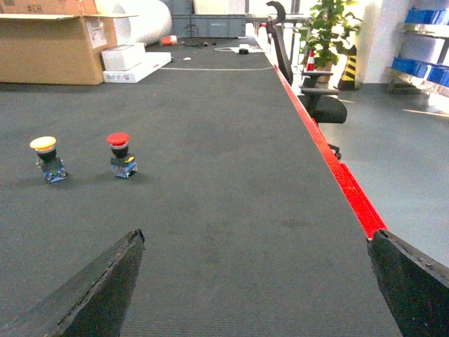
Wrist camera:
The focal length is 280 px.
Query: Does the red edge strip appear on the right-hand side relative to the gripper? (Y/N)
Result: Y
Query: Along the gripper's forward direction, how far do the fingertips have left to the red edge strip? Tell me briefly.
Result: To be level with the red edge strip, the gripper must still advance 0.262m.
